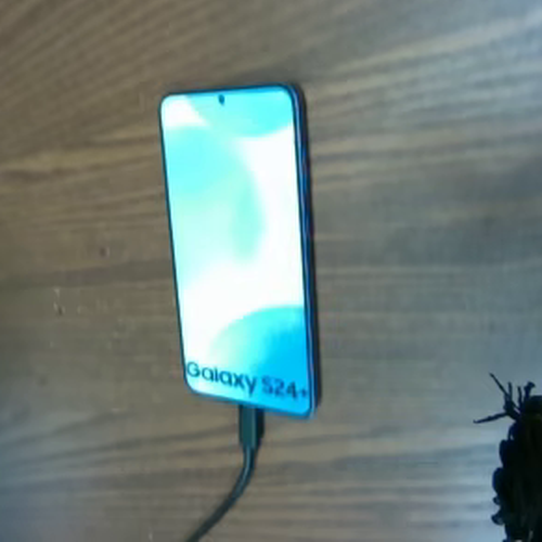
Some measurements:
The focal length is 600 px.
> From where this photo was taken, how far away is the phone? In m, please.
Depth: 0.279m.
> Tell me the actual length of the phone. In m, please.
Maybe 0.156m.
